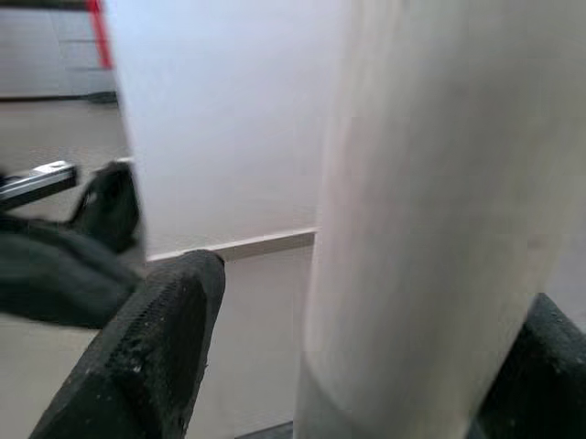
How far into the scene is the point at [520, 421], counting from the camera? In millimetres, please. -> 67
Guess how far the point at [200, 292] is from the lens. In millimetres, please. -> 84
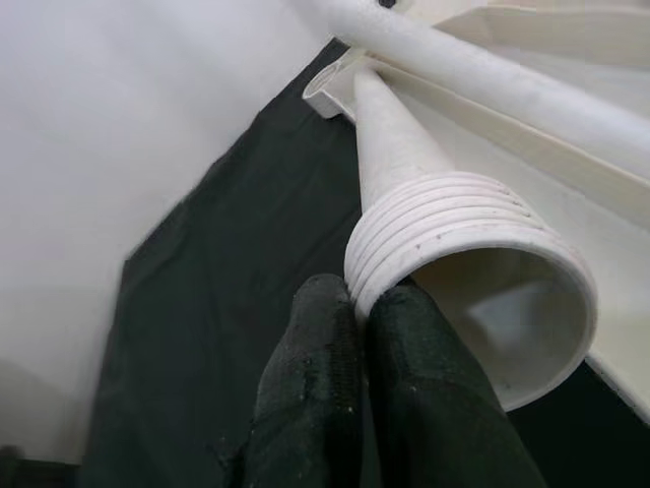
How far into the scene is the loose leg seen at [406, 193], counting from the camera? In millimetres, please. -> 90
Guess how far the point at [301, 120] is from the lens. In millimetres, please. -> 598
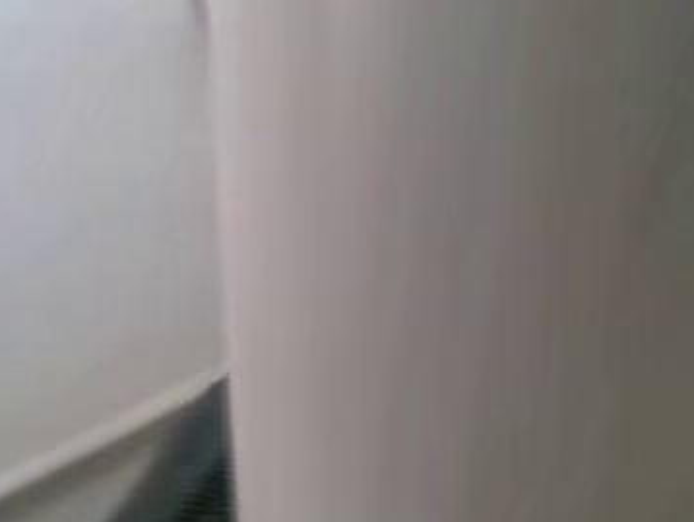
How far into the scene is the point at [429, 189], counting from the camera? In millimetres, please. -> 67
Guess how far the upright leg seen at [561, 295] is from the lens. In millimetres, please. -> 50
